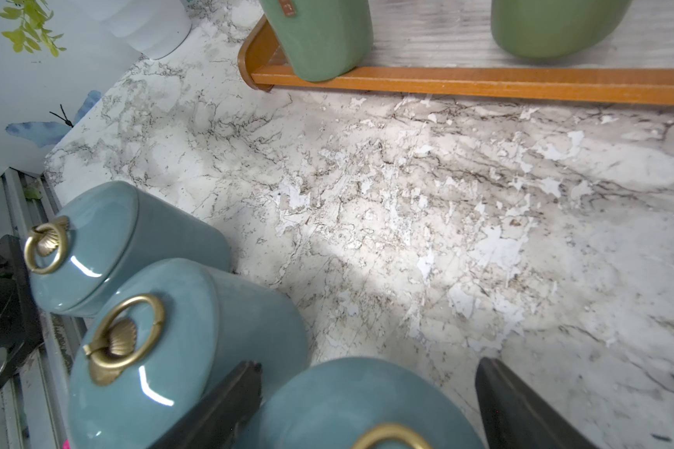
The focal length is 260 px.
the sage green canister at (322, 29) less than 9 cm from the end effector fingertips
Answer in JSON.
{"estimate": false}
